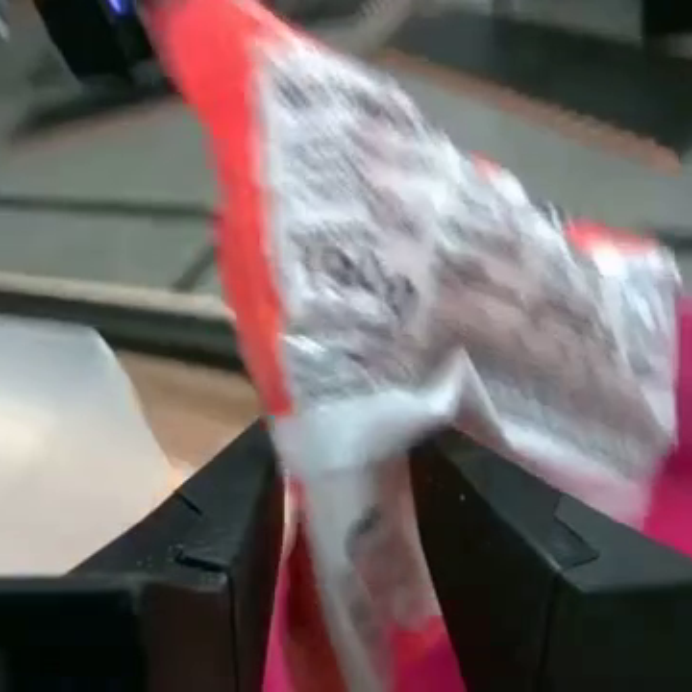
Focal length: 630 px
(1) Tell me the end-effector-frame translation to the red-yellow Maruchan packet. Use a full sentence.
Solution: Relative to the gripper's fingertips, the red-yellow Maruchan packet is positioned 13 mm to the right, 26 mm up and 2 mm forward.
